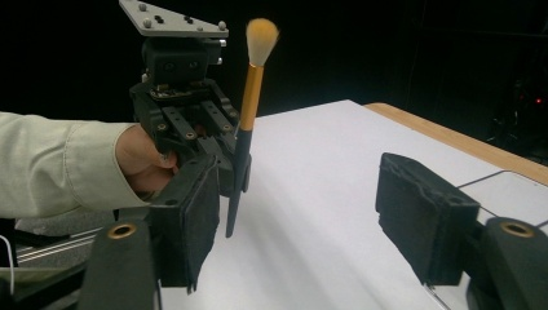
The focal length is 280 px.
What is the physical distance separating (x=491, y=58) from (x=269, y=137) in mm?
1313

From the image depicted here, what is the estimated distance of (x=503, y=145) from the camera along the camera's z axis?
1541mm

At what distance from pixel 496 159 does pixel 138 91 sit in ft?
1.72

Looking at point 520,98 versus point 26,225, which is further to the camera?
point 520,98

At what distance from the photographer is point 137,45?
82.7 cm

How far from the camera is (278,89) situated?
1132 mm

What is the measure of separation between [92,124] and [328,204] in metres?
0.27

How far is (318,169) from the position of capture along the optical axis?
414 mm

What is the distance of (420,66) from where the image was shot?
4.474 ft

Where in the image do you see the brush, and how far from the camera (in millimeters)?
[250, 97], 130 millimeters

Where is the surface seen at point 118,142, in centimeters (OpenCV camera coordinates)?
(-14.1, -1.1, 25.3)

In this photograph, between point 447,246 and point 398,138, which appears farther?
point 398,138

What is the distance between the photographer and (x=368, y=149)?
461mm

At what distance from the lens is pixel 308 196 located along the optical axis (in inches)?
14.18

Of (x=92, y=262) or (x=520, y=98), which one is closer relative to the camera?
(x=92, y=262)

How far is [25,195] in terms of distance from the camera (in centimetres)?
26.1

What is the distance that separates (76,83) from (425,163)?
2.912 feet

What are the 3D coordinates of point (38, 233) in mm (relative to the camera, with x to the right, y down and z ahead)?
(-1048, 349, 1240)
